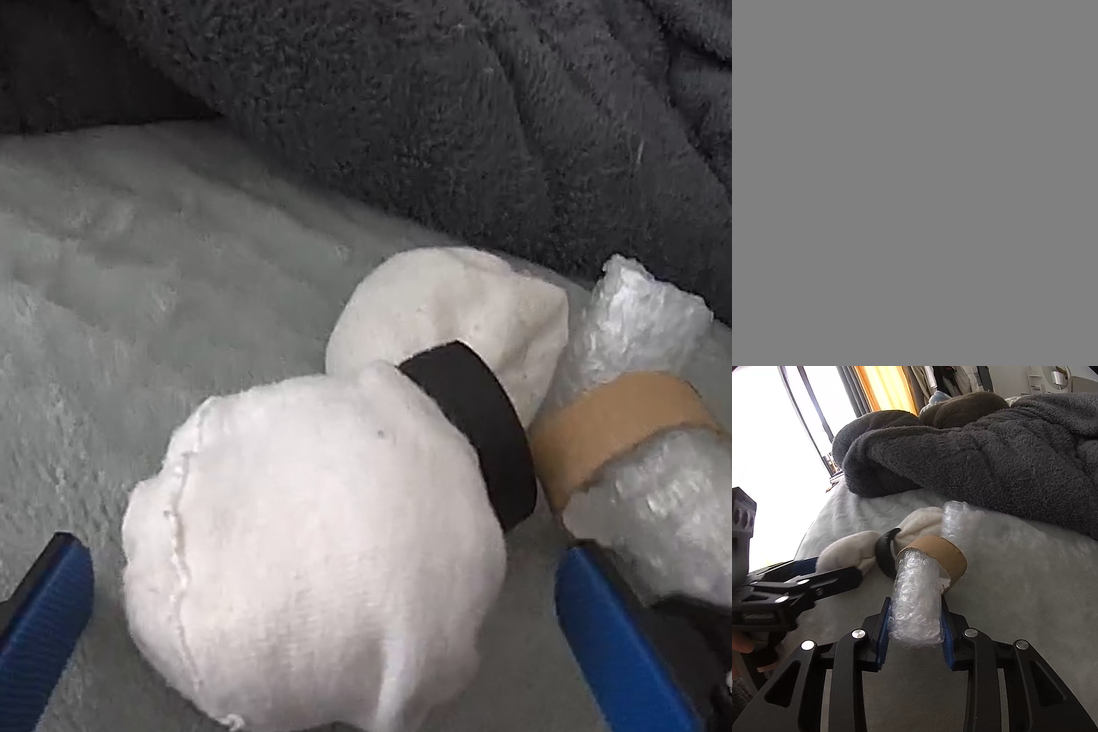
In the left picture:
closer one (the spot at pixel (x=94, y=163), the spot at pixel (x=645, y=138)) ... The spot at pixel (x=94, y=163)
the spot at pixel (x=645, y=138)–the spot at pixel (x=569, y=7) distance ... 7.7 cm
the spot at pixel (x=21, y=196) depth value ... 18.6 cm
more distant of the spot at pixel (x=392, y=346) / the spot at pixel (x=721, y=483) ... The spot at pixel (x=392, y=346)
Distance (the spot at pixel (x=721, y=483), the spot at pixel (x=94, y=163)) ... 22.2 cm
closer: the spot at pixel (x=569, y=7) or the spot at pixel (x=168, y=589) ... The spot at pixel (x=168, y=589)
